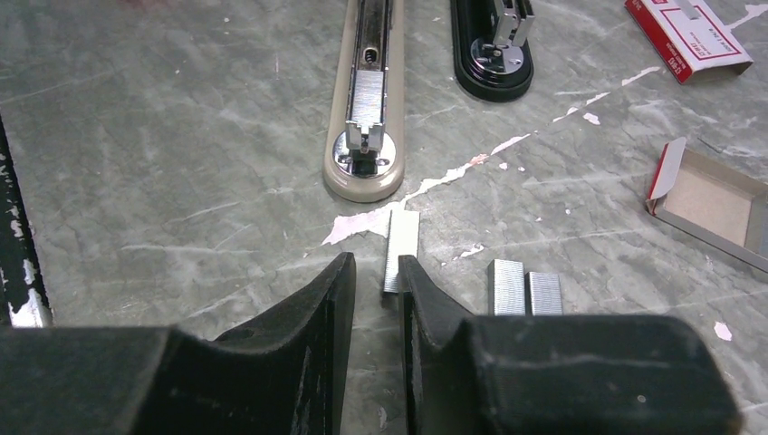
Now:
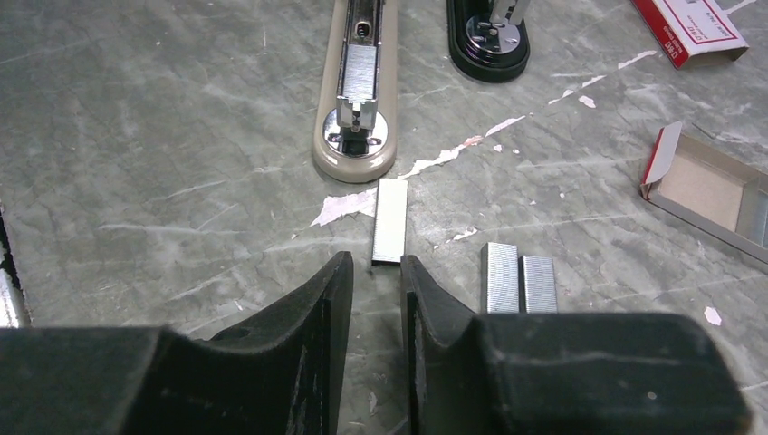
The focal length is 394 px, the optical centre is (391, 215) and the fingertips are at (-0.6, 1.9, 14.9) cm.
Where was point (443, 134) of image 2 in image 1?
[449, 153]
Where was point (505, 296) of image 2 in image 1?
[512, 313]
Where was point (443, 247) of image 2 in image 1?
[450, 264]
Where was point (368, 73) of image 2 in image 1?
[375, 98]
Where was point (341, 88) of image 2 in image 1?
[350, 112]
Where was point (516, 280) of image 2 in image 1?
[523, 296]
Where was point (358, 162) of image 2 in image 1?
[367, 182]
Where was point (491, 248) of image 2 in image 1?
[497, 265]
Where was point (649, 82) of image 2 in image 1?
[653, 97]
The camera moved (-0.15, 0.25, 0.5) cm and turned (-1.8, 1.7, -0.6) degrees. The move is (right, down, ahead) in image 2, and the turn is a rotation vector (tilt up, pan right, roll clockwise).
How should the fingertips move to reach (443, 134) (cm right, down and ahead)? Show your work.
In image 1: (449, 153)
Lens distortion: small
Without the rotation = (449, 153) rotated by (1.8, -1.7, 0.6) degrees = (438, 141)
Disparity in y = 141 − 134 = 7 px, too small to triangulate
Depth by eye ≈ 18.4 cm
Right of the camera = (x − centre x) × depth ÷ focal length = (443 − 391) × 18.4 ÷ 394 = 2.4 cm
Down from the camera = (y − centre y) × depth ÷ focal length = (134 − 215) × 18.4 ÷ 394 = -3.8 cm
From the fingertips = (right, down, depth) − fingertips = (2.4, -3.8, 18.4) − (-0.6, 1.9, 14.9) = (3.0, -5.7, 3.5) cm
Between the fingers? no
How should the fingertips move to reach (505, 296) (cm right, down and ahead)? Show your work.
In image 1: (512, 313)
Lens distortion: small
Without the rotation = (512, 313) rotated by (1.8, -1.7, 0.6) degrees = (498, 300)
Disparity in x = 498 − 505 = -7 px, too small to triangulate
Depth by eye ≈ 14.7 cm
Right of the camera = (x − centre x) × depth ÷ focal length = (505 − 391) × 14.7 ÷ 394 = 4.3 cm
Down from the camera = (y − centre y) × depth ÷ focal length = (296 − 215) × 14.7 ÷ 394 = 3.0 cm
From the fingertips = (right, down, depth) − fingertips = (4.3, 3.0, 14.7) − (-0.6, 1.9, 14.9) = (4.9, 1.1, -0.2) cm
Between the fingers? maybe
